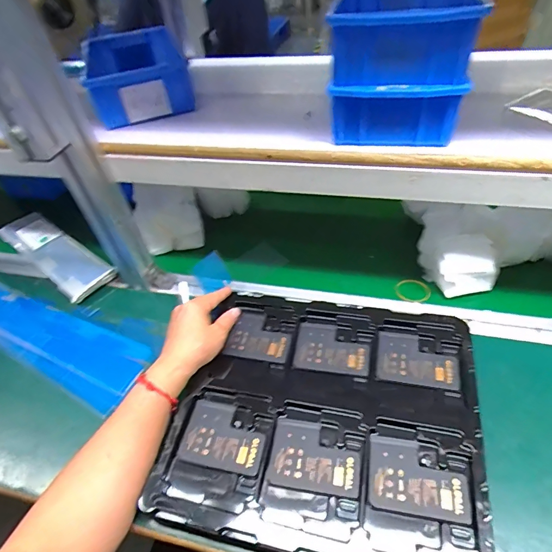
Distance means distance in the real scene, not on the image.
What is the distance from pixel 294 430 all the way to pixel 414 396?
0.139 metres

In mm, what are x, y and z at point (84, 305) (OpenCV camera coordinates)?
(-305, 46, 617)

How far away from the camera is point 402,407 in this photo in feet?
1.384

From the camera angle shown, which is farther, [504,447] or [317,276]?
[317,276]

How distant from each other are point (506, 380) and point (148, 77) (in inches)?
22.60

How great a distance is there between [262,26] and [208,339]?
39.11 inches

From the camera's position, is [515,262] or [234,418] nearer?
[234,418]

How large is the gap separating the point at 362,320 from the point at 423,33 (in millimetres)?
317

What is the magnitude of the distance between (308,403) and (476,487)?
0.176m

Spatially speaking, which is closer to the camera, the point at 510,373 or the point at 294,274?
the point at 510,373

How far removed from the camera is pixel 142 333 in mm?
571

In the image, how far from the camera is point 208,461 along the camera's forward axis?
40.5 cm

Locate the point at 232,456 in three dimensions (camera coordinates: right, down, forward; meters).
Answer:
(-0.045, 0.189, 0.405)

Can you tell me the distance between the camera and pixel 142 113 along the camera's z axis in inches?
19.90

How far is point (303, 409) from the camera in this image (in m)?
0.431

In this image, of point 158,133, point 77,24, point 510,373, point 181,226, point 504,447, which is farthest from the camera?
point 77,24

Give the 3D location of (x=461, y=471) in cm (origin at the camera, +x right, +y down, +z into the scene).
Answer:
(17.9, 18.8, 37.4)

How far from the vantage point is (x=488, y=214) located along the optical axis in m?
0.534

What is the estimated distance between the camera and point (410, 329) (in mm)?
485

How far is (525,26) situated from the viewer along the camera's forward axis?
211.1cm

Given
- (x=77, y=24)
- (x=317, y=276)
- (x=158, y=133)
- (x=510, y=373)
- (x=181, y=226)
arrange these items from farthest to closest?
(x=77, y=24) > (x=181, y=226) > (x=317, y=276) > (x=158, y=133) > (x=510, y=373)

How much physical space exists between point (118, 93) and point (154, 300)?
0.290 metres

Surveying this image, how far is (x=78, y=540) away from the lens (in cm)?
35.4
